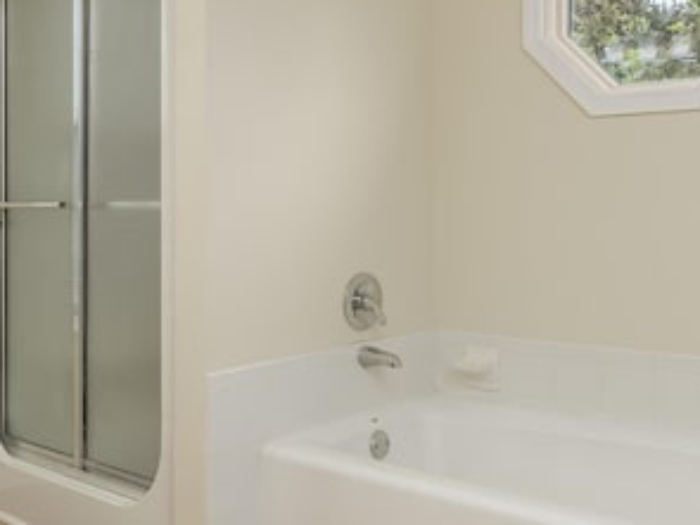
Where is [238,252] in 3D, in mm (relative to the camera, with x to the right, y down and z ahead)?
(-298, -29, 2322)

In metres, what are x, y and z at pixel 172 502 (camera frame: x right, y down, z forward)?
(-0.48, 0.65, 2.41)

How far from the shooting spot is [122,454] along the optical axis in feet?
8.96

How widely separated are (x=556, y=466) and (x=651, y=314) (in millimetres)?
543

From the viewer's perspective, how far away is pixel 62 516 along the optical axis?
9.04 ft

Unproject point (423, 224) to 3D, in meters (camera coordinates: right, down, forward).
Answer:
(0.26, -0.14, 2.98)

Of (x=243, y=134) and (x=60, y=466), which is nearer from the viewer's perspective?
(x=243, y=134)

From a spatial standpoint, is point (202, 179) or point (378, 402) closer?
point (202, 179)

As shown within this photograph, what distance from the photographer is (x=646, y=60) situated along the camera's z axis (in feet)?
8.21

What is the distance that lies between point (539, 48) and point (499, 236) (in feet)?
2.08

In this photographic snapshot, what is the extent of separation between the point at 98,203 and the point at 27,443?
91cm

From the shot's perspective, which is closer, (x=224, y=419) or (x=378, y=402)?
(x=224, y=419)

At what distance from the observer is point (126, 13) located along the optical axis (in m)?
2.64

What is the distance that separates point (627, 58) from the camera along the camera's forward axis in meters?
2.55

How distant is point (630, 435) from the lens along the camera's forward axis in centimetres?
246

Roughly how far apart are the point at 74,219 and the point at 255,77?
884 millimetres

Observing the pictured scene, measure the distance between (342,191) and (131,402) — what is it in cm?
92

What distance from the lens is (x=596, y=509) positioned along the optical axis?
2508mm

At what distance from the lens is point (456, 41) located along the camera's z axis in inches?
114

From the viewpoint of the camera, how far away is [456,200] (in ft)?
9.68

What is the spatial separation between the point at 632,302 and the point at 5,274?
7.09ft
